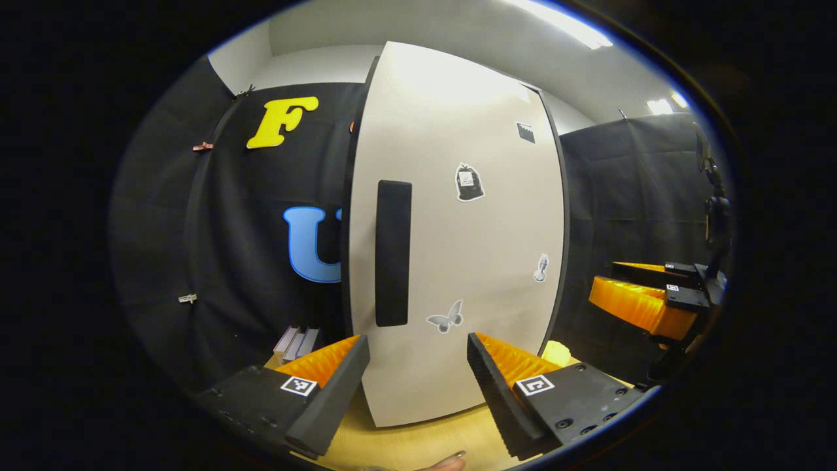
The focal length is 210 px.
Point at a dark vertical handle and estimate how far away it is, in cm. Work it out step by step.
Position in the image: (393, 190)
Edges: (375, 253), (409, 254)
Size in the image = sqrt((409 - 375)^2 + (254 - 253)^2) = 34 px
Actual size: about 4.1 cm
Distance from the camera = focal length * actual size / size in the image = 210 * 4.1 / 34 = 25.3 cm
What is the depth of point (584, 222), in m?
0.972
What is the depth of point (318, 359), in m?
0.099
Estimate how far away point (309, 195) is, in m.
0.662
